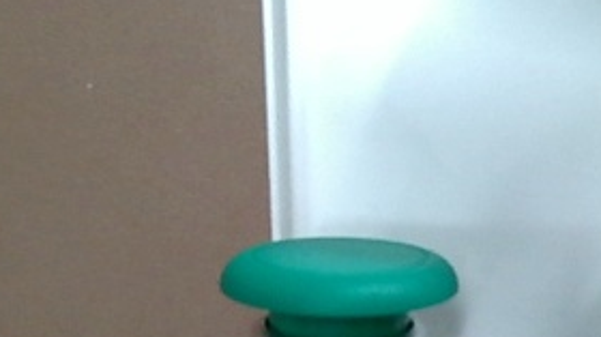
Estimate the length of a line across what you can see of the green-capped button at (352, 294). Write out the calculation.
Real size ≈ 3.9 cm
Endpoints: (226, 294), (453, 294)
Apparent size = 453 - 226 = 227 px
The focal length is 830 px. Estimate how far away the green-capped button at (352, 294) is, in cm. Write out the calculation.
Distance from the camera = focal length · real size / apparent size = 830 · 3.9 / 227 = 14.3 cm
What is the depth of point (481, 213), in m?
0.20
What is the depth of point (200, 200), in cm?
26.2
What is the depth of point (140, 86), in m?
0.26
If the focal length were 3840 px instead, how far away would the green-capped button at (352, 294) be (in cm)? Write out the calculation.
Distance from the camera = focal length · real size / apparent size = 3840 · 3.9 / 227 = 66.0 cm
